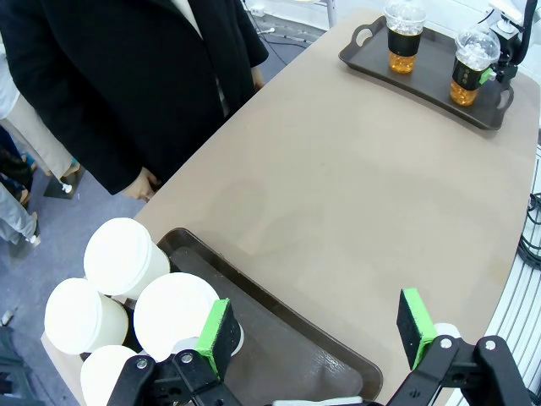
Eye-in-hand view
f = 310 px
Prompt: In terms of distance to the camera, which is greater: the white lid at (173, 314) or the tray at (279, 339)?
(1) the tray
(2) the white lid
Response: 1

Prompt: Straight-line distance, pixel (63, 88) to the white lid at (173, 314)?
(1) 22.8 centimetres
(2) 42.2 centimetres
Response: 2

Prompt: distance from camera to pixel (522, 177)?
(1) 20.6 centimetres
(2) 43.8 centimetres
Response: 2

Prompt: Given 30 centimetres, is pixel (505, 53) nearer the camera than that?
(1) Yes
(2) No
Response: 2

